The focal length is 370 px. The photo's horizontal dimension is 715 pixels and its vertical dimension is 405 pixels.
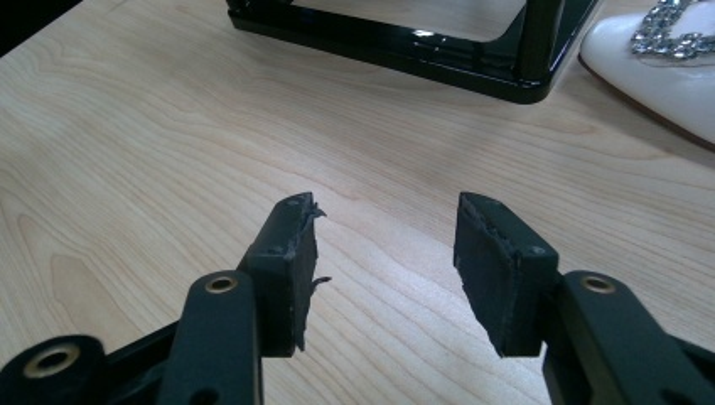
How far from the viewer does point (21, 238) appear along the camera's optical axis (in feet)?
0.799

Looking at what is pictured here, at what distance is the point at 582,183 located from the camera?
17.3cm

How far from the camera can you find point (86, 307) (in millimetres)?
201

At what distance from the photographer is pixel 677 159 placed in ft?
0.555

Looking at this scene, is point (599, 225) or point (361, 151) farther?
point (361, 151)

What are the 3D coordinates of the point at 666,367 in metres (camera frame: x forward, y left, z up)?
(0.050, -0.043, -0.023)

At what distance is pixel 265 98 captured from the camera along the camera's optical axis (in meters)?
0.261

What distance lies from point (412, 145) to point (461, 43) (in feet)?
0.254

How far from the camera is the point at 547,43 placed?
0.180 m

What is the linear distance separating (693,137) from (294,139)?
209 mm

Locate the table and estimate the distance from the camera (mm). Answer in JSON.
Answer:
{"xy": [127, 169], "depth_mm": 255}

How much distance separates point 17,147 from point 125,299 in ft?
0.690

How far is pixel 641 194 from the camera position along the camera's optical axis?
0.538ft

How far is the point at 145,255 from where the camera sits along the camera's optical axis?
0.692 ft

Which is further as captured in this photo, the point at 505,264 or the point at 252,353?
the point at 505,264

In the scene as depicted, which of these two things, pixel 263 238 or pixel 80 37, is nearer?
pixel 263 238

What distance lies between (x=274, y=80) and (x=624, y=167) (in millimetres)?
225

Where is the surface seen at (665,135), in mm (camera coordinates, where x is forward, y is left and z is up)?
(177, -150, 32)
